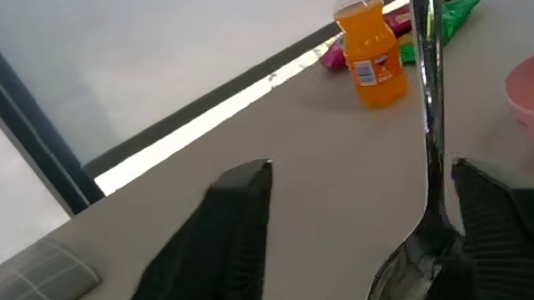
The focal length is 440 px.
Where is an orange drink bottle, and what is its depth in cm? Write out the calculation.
Location: (368, 41)
Endpoints: (344, 43), (392, 30)
Apparent size = √((392 − 344)² + (43 − 30)²) = 50 px
Real size ≈ 5.5 cm
Distance = focal length × real size / apparent size = 440 × 5.5 / 50 = 48.4 cm
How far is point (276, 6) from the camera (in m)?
0.824
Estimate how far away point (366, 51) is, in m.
0.476
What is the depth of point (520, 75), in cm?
36.6
